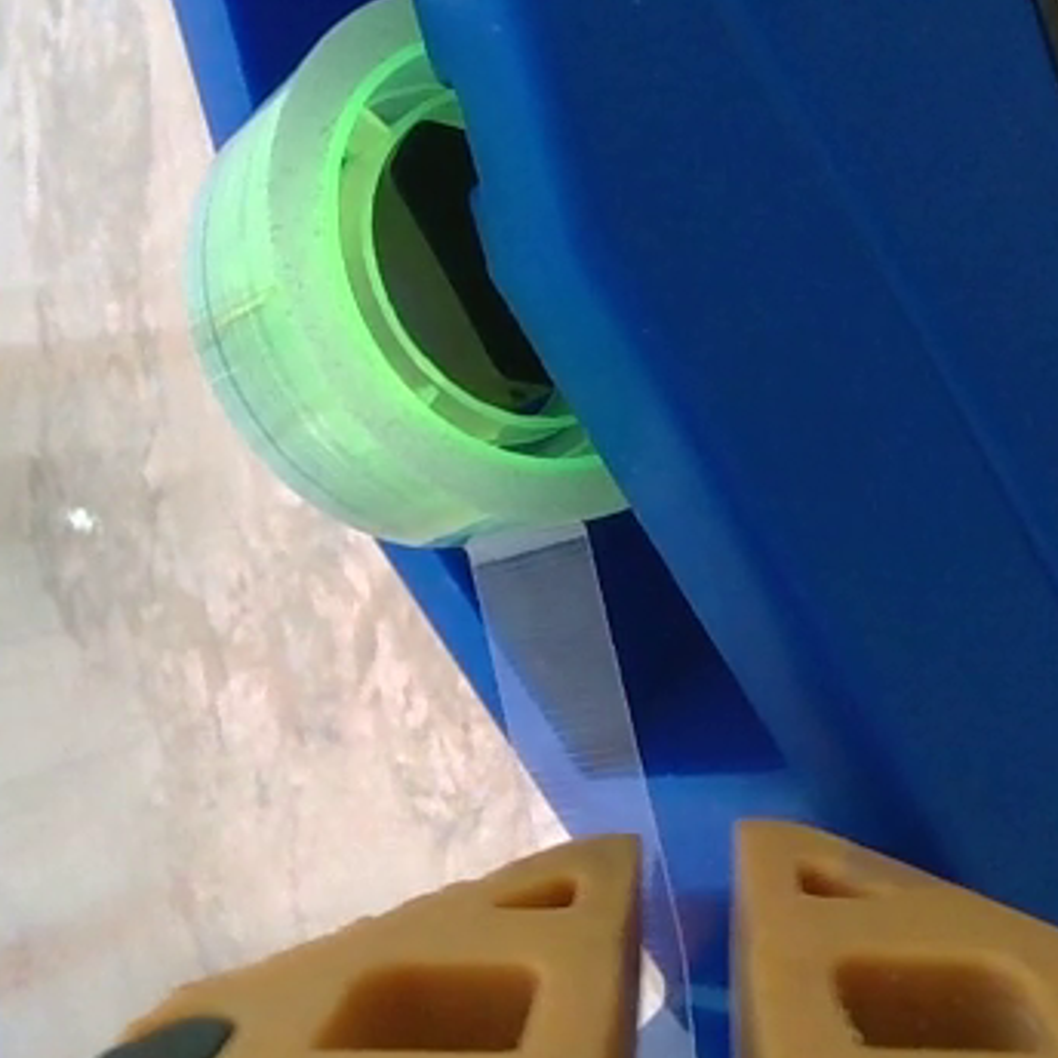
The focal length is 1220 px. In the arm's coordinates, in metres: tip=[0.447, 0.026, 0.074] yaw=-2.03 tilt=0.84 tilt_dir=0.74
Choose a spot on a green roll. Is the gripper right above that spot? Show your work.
Green roll: pixel (370, 330)
Where the gripper would land: (768, 843)
Error right in the picture ~ -0.015 m
Error up in the picture ~ 0.043 m
Picture right, in the arm's axes = (cos(yaw), sin(yaw)) = (cos(-2.03), sin(-2.03)) = (-0.443, -0.896)
Picture up, in the arm's axes = (-sin(yaw), cos(yaw)) = (0.896, -0.443)
Move = error right * picture right + error up * picture up = -0.015 * (-0.443, -0.896) + 0.043 * (0.896, -0.443) = (0.045, -0.006) m
Goal = tip + move = (0.447, 0.026) + (0.045, -0.006) = (0.492, 0.020) m
Length of the move = sqrt(0.045**2 + (-0.006)**2) = 0.045 m
Lined up (within 0.02 m)? 0.045 >= 0.02, so no
